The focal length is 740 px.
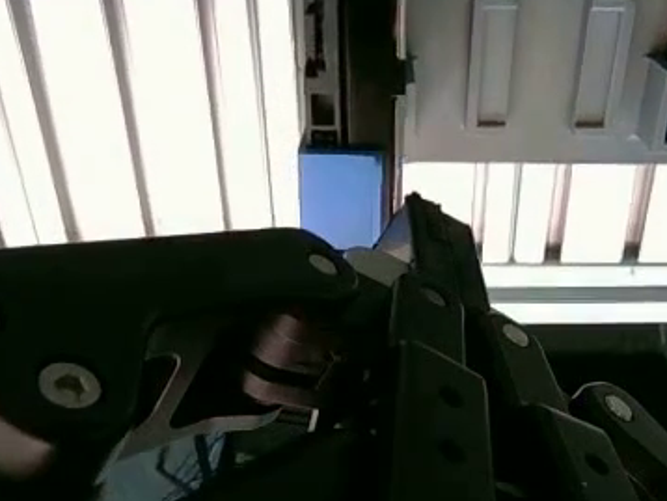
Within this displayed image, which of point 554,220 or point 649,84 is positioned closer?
point 649,84

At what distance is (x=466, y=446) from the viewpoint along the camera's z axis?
0.08m

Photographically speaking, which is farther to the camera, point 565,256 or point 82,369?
point 565,256

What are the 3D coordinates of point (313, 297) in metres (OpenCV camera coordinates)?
(-0.003, 0.007, 0.105)

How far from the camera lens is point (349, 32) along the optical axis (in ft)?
0.56

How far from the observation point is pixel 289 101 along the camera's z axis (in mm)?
339

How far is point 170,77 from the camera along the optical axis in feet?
1.10

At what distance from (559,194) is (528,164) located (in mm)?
24

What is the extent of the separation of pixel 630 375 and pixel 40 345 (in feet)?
4.43

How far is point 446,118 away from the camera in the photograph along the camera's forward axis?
32.9 centimetres

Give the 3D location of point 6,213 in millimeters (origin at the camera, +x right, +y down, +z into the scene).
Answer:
(-160, -18, 373)

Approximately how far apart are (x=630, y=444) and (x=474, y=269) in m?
0.05

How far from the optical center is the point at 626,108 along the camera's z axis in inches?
12.62

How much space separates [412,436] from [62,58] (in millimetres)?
303

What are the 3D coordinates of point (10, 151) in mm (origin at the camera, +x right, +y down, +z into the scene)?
(-151, -46, 358)

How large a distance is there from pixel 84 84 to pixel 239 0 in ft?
0.27

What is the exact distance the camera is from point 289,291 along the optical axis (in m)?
0.10

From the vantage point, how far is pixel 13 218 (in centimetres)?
37.4

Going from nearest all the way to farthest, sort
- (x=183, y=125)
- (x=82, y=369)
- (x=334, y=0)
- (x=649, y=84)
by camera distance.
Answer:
(x=82, y=369) → (x=334, y=0) → (x=649, y=84) → (x=183, y=125)

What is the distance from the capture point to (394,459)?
77 mm

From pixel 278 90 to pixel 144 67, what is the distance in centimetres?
6.0

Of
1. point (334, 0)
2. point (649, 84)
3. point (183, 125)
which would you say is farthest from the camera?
point (183, 125)

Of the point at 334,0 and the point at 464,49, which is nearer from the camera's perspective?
the point at 334,0
